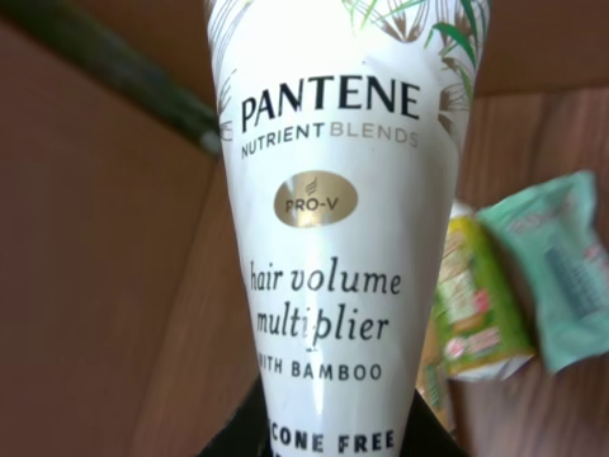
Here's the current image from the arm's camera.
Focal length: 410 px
The image puts the surface at x=20, y=126 at a depth of 36.6 centimeters.
From the look of it, the surface at x=534, y=376 is 28.7 centimeters from the camera.
As for the surface at x=99, y=174 and the surface at x=527, y=311, the farther away is the surface at x=99, y=174.
Measured point to point, the surface at x=62, y=57 and the surface at x=95, y=380 are 31.5 centimeters apart.
Of the surface at x=182, y=296 and the surface at x=95, y=380, the one with the larger depth is the surface at x=182, y=296.
The surface at x=62, y=57 has a depth from the camera of 39.2 centimeters.
The surface at x=534, y=376 and the surface at x=20, y=126 are 46.1 centimeters apart.
